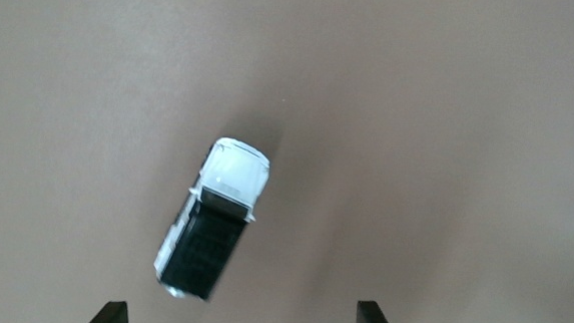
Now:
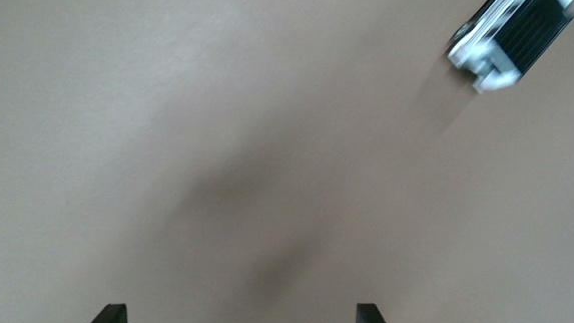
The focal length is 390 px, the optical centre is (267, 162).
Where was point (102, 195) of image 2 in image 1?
[25, 178]
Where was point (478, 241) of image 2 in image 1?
[428, 105]
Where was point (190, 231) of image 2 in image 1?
[125, 186]
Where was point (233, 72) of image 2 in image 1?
[105, 15]
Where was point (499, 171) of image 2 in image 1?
[425, 25]
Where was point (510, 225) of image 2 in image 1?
[457, 78]
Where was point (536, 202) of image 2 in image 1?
[477, 45]
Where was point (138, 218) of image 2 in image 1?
[69, 190]
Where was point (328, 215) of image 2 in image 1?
[257, 127]
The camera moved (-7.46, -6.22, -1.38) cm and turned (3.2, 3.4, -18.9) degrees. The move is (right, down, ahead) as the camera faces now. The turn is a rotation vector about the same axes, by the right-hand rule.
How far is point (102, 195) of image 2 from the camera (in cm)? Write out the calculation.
Same point in image 1: (25, 178)
Lens distortion: small
With the camera's turn undone = (25, 178) rotated by (-3.2, -3.4, 18.9) degrees = (-3, 114)
Disparity in x = -3 − 102 = -105 px
Pixels from centre = -3 − 267 = -270 px
Depth = (focal length × move right − pixels from centre × move ahead) ÷ disparity = (390 × (-7.46) − (-270) × (-1.38)) ÷ (-105) = (-2909.4 − 372.6) ÷ (-105) = -3282 ÷ (-105) = 31.3 cm
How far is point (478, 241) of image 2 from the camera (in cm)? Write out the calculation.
Same point in image 1: (428, 105)
Lens distortion: small
With the camera's turn undone = (428, 105) rotated by (-3.2, -3.4, 18.9) degrees = (407, 178)
Disparity in x = 407 − 478 = -71 px
Pixels from centre = 407 − 267 = 140 px
Depth = (focal length × move right − pixels from centre × move ahead) ÷ disparity = (390 × (-7.46) − 140 × (-1.38)) ÷ (-71) = (-2909.4 − (-193.2)) ÷ (-71) = -2716.2 ÷ (-71) = 38.3 cm
